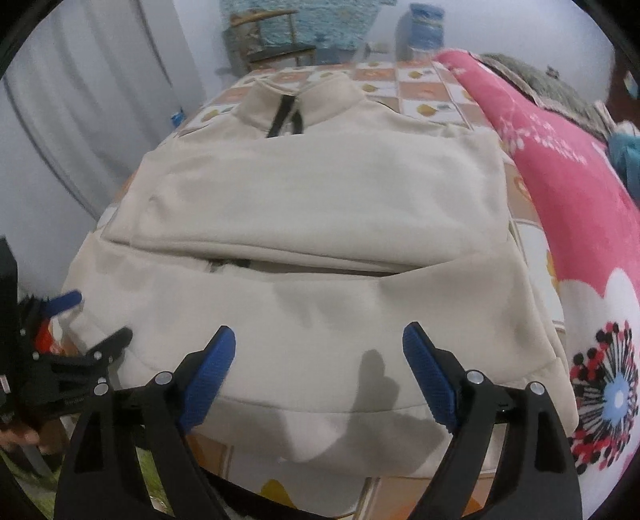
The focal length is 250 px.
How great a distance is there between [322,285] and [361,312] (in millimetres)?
32

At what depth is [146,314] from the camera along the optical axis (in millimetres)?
179

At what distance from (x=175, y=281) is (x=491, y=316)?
24.0 centimetres

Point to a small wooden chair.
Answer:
(276, 40)

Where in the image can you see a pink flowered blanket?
(560, 180)

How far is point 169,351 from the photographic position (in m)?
0.155

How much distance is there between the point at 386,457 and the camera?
0.354ft

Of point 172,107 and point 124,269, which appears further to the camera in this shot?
point 172,107

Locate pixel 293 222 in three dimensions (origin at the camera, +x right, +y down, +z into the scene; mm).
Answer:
(-17, -31, 181)

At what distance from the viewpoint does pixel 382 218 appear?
17.1 centimetres

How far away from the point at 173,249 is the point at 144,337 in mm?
84

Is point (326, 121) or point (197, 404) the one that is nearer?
point (197, 404)

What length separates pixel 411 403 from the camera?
12.5cm

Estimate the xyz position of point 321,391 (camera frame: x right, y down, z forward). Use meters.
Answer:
(0.003, 0.077, 0.136)

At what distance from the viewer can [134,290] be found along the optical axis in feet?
0.636

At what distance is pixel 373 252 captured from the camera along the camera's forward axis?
0.529 feet

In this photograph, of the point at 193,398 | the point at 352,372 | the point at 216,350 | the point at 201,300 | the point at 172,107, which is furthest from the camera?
the point at 172,107

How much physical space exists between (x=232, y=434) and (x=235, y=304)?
9.3 centimetres

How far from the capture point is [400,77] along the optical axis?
39.6 cm
